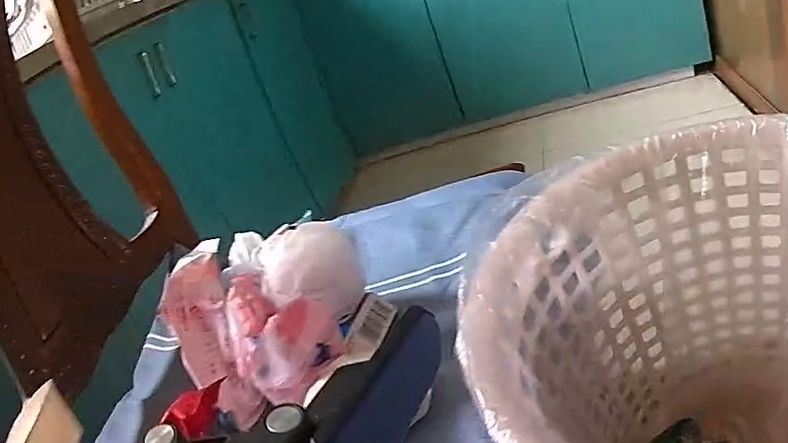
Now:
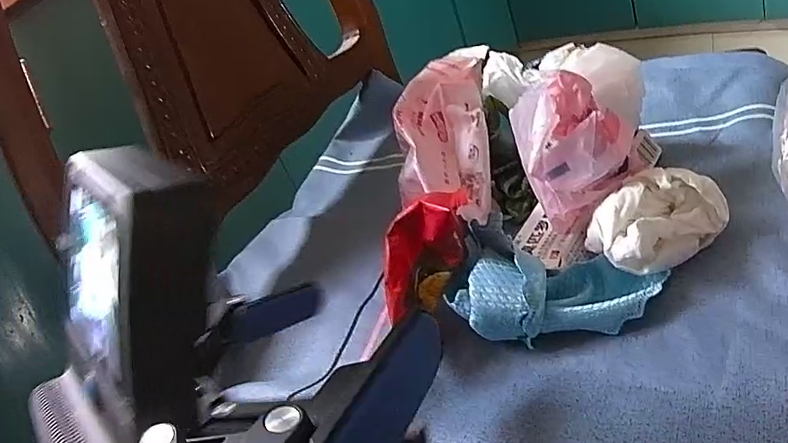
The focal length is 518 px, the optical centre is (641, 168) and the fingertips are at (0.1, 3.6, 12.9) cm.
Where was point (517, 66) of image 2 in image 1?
[254, 248]
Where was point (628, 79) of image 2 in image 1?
[331, 257]
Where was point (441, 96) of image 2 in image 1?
[191, 293]
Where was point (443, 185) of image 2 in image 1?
[210, 375]
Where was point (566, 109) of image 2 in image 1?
[253, 315]
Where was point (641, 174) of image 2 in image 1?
[344, 358]
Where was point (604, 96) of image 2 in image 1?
[306, 282]
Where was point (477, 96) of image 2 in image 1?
[218, 289]
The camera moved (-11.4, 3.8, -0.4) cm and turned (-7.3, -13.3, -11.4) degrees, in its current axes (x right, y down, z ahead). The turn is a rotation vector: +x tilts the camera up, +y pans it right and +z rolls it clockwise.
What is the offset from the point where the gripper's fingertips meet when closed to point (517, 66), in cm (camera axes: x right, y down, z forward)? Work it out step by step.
Match in image 1: (254, 248)
Lens distortion: too large to triangulate
Depth ≈ 34.4 cm
Right of the camera ≈ -8.5 cm
Down from the camera ≈ -7.0 cm
From the fingertips = (right, down, depth) − fingertips = (-8.5, -7.0, 34.4) − (0.1, 3.6, 12.9) = (-8.6, -10.6, 21.5) cm
Between the fingers? no
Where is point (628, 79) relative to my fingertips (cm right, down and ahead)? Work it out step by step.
Match in image 1: (331, 257)
Lens distortion: too large to triangulate
Depth ≈ 31.1 cm
Right of the camera = (x − centre x) × depth / focal length = (628 − 641) × 31.1 / 518 = -0.8 cm
Down from the camera = (y − centre y) × depth / focal length = (79 − 168) × 31.1 / 518 = -5.3 cm
From the fingertips = (right, down, depth) − fingertips = (-0.8, -5.3, 31.1) − (0.1, 3.6, 12.9) = (-0.9, -8.9, 18.2) cm
Between the fingers? no
